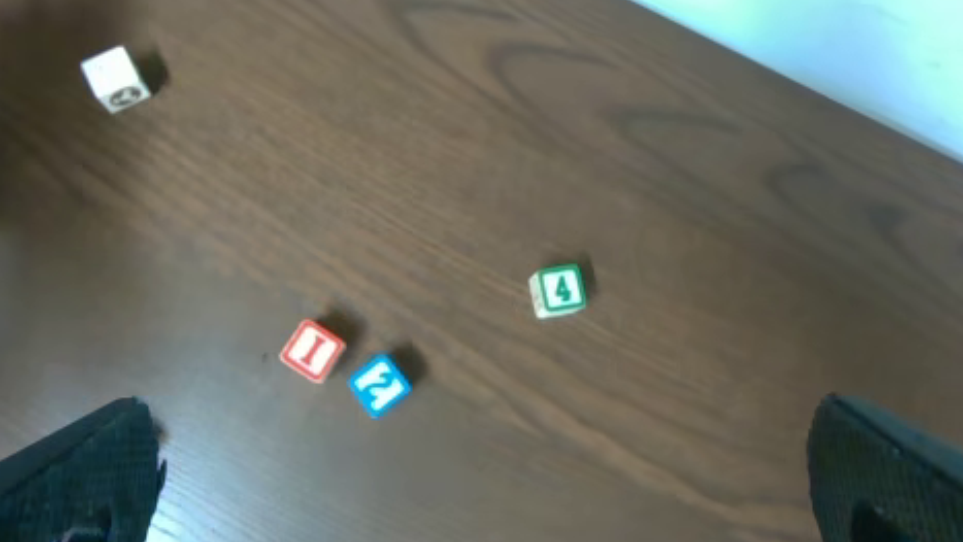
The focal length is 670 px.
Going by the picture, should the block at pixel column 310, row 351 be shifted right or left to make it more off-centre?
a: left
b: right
a
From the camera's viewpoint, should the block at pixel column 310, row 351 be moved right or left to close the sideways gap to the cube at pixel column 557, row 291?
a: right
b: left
a
